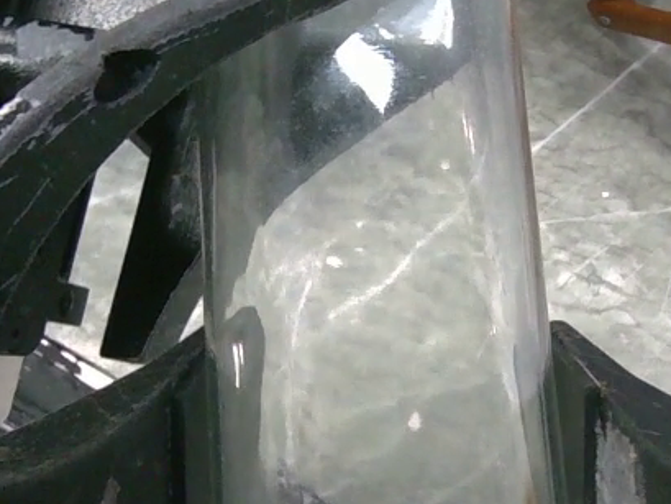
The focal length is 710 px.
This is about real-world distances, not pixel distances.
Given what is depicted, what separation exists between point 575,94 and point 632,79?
1.41 inches

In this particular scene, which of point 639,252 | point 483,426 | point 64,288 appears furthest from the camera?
point 639,252

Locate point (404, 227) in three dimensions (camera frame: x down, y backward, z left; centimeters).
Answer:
(-0.4, -11.1, -1.1)

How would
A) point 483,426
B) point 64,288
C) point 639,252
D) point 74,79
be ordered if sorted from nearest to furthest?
point 74,79 → point 483,426 → point 64,288 → point 639,252

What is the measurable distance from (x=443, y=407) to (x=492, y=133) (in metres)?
0.04

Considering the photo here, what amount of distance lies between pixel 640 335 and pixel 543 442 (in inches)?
13.25

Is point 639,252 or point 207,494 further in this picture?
point 639,252

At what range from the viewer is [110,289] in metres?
0.49

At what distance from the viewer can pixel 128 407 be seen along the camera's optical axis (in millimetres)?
98

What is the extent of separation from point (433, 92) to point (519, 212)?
0.080 feet

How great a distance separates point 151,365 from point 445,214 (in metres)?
0.05

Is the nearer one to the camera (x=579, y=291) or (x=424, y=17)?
(x=424, y=17)

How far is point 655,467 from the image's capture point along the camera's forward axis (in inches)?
2.86

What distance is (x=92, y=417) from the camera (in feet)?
0.31

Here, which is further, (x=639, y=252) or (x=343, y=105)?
(x=639, y=252)

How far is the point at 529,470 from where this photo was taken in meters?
0.11

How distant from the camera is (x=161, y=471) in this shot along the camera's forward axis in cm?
10.0

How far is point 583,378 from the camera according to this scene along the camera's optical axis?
104 millimetres

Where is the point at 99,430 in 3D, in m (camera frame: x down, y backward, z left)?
(0.022, -0.090, 0.028)

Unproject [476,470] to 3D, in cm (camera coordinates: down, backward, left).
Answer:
(3.3, -10.6, -2.1)

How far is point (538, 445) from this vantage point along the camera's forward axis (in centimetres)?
10.9

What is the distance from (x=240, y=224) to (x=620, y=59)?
37.3 cm

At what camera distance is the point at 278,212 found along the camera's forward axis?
11.4 centimetres
